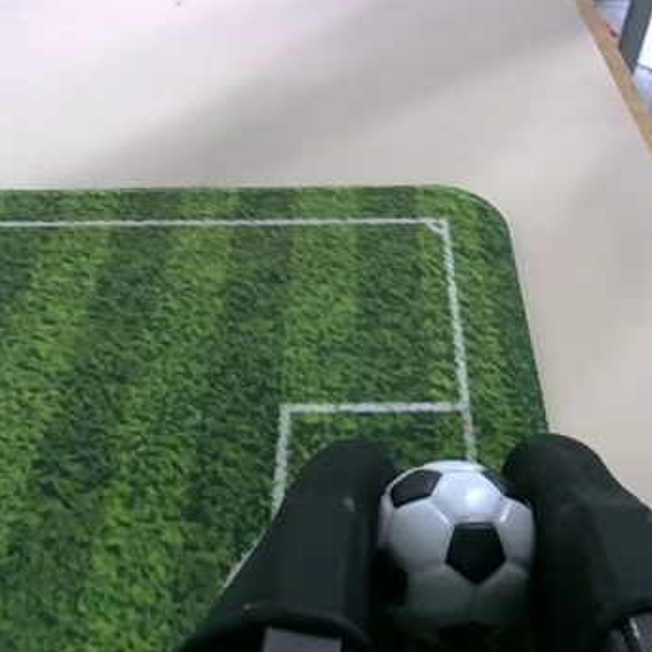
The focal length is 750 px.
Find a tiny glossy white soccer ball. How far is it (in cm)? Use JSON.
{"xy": [455, 544], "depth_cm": 8.0}
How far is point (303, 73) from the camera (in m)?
0.19
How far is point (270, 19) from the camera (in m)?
0.21
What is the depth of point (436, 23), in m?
0.21
